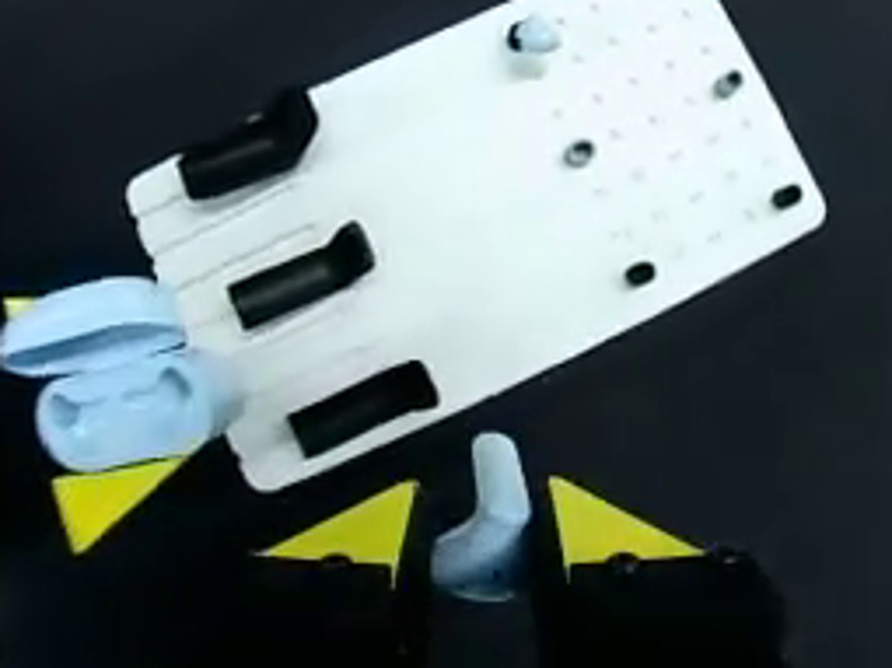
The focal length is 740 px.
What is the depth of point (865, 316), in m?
0.335
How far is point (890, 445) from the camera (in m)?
0.328
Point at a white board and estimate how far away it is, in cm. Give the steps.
Position in the image: (505, 239)
Endpoints: (400, 52), (550, 368)
Size in pixels = √((550 − 400)² + (368 − 52)²) = 350 px
Real size ≈ 15.7 cm
Depth = focal length × real size ÷ size in pixels = 740 × 15.7 ÷ 350 = 33.2 cm
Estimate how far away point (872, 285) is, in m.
0.337
